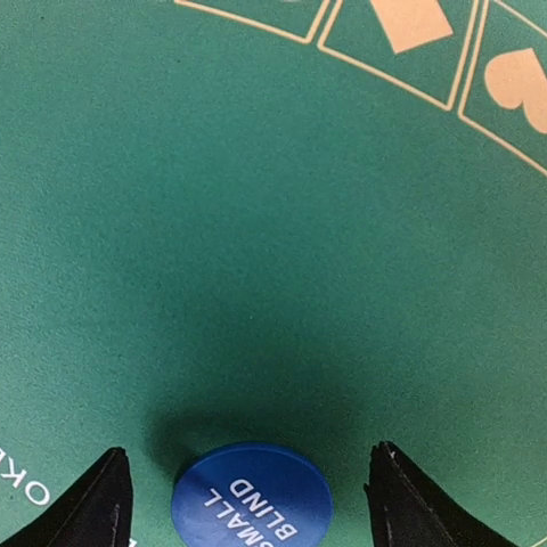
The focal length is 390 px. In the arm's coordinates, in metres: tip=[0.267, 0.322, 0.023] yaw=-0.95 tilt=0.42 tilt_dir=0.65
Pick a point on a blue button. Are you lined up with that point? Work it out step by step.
Blue button: at (251, 499)
Spot straight below the gripper: (251, 459)
Error right in the picture ≈ -0.001 m
Error up in the picture ≈ -0.013 m
Picture right, in the arm's axes = (cos(yaw), sin(yaw)) = (cos(-0.95), sin(-0.95)) = (0.582, -0.813)
Picture up, in the arm's axes = (-sin(yaw), cos(yaw)) = (0.813, 0.582)
Move = error right * picture right + error up * picture up = -0.001 * (0.582, -0.813) + (-0.013) * (0.813, 0.582) = (-0.011, -0.007) m
Goal = tip + move = (0.267, 0.322) + (-0.011, -0.007) = (0.256, 0.315) m
Length of the move = sqrt((-0.011)^2 + (-0.007)^2) = 0.013 m
Lined up (within 0.02 m)? 0.013 < 0.02, so yes
